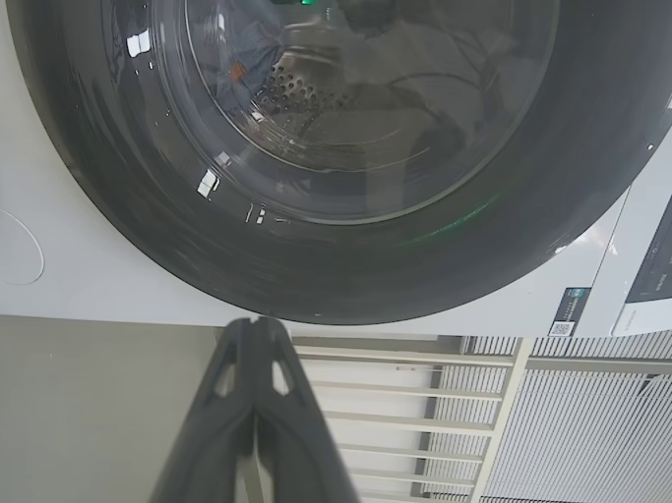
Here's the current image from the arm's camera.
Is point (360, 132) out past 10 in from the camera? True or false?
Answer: true
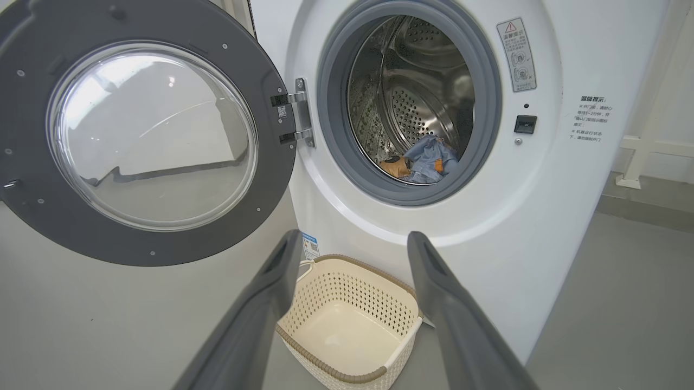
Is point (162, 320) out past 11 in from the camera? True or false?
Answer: true
